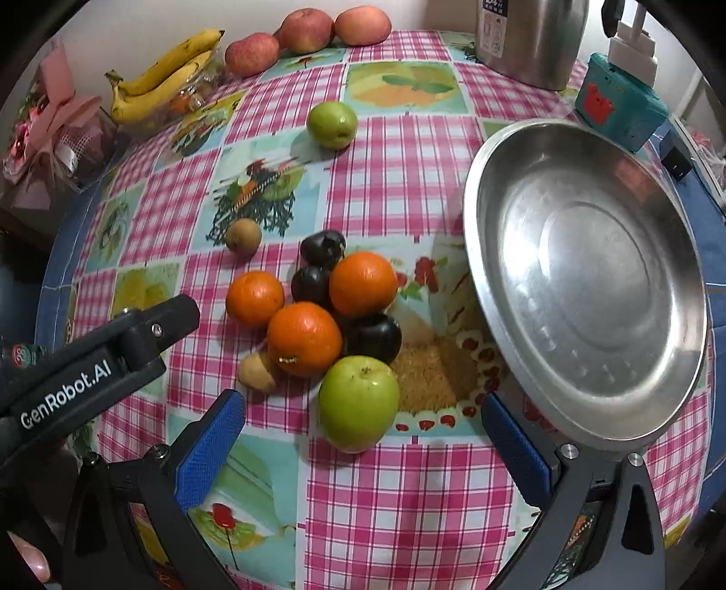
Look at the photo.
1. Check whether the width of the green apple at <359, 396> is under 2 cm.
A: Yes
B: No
B
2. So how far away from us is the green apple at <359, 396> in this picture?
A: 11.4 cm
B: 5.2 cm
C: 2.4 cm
A
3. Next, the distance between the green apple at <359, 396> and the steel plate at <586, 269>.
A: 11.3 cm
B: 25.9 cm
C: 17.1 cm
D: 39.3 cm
C
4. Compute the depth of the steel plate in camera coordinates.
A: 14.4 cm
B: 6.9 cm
A
